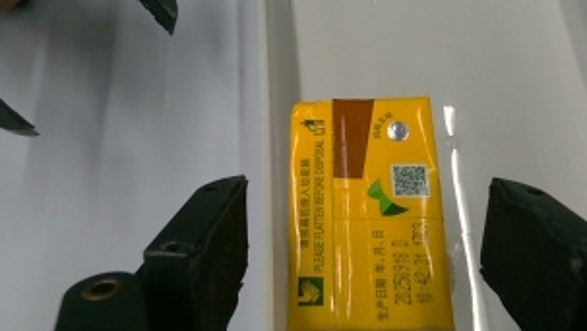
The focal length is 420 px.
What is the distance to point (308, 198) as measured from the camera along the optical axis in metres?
0.111

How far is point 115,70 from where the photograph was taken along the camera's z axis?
266mm

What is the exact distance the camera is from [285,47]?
0.847ft

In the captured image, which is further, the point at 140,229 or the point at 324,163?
the point at 140,229

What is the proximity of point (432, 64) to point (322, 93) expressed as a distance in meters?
0.071

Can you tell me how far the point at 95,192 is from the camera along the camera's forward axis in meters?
0.236

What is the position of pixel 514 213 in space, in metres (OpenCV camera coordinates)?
(0.045, 0.010, 0.082)

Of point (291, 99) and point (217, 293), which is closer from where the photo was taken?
point (217, 293)

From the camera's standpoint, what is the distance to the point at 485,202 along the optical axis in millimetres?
217

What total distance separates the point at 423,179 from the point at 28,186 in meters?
0.220

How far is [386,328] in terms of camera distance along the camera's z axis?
0.321 feet

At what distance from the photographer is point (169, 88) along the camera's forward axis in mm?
260

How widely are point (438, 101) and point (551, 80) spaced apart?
0.235 ft

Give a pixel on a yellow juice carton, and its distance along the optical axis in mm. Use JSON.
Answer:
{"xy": [369, 219], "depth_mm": 108}

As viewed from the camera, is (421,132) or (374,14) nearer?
(421,132)

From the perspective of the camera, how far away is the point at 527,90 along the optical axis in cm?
24.3

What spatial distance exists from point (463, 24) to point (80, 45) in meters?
0.243

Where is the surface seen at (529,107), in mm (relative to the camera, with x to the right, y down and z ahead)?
(139, -34, 238)
